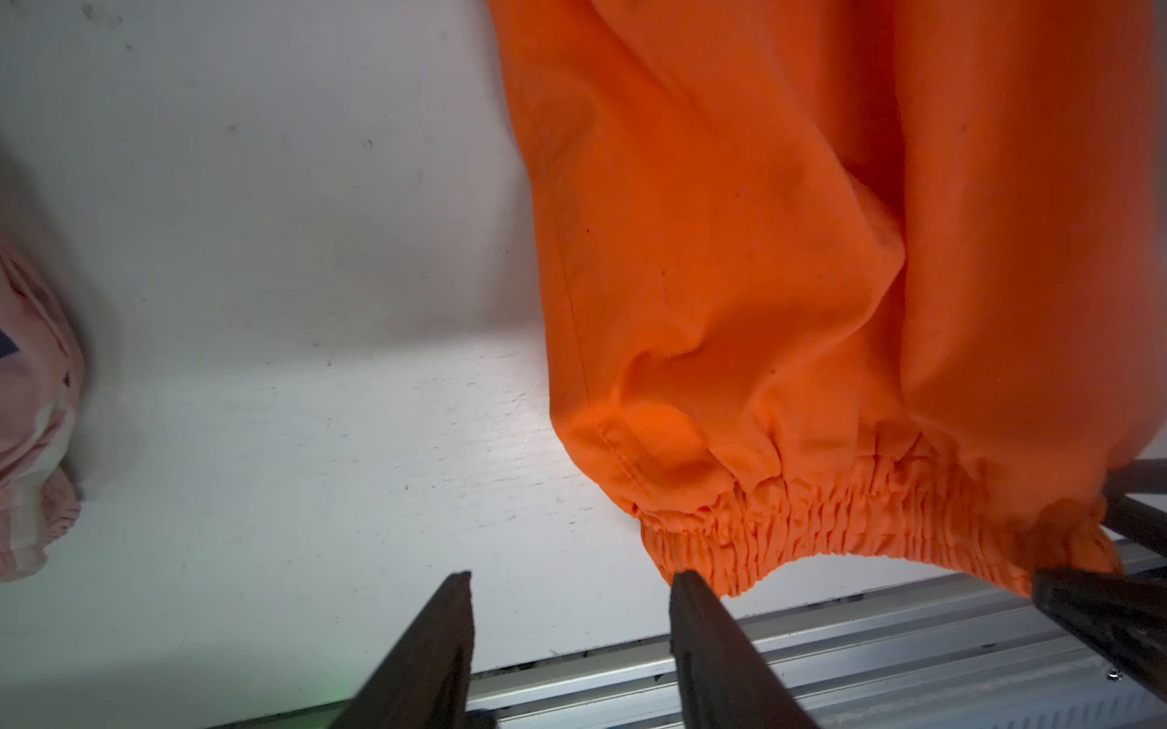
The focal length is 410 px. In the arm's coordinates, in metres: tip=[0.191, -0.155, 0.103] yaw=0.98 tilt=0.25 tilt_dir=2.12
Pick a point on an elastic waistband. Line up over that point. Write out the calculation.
Elastic waistband: pixel (822, 523)
Going straight down, the gripper lands at: (559, 452)
Offset right in the image ≈ 0.116 m
Offset up in the image ≈ -0.038 m
Image right, in the arm's axes = (cos(yaw), sin(yaw)) = (cos(0.98), sin(0.98)) = (0.557, 0.830)
Image up, in the arm's axes = (-sin(yaw), cos(yaw)) = (-0.830, 0.557)
Move = offset right × image right + offset up × image up = 0.116 × (0.557, 0.830) + (-0.038) × (-0.830, 0.557) = (0.096, 0.075) m
Target = tip + move = (0.191, -0.155) + (0.096, 0.075) = (0.287, -0.080) m
Distance to move = √(0.096² + 0.075²) = 0.122 m
Lined up to begin with (within 0.02 m)? 0.122 ≥ 0.02, so no
